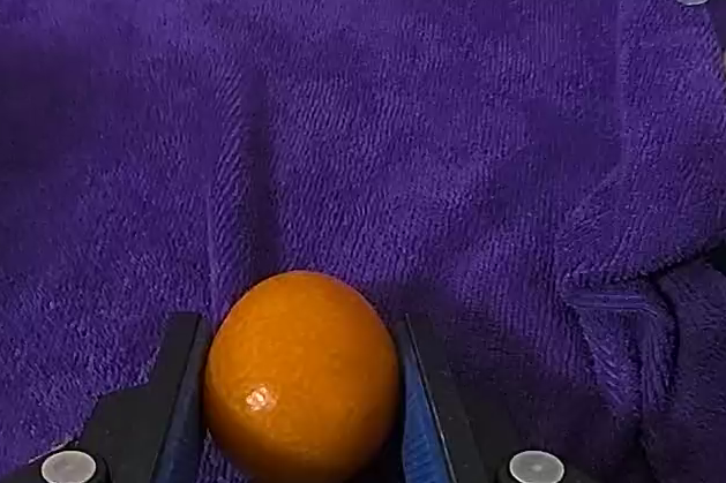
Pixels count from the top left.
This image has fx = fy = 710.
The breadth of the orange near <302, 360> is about 1.2 in.
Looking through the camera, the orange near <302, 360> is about 3.9 in away.
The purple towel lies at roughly 7.1 in from the camera.
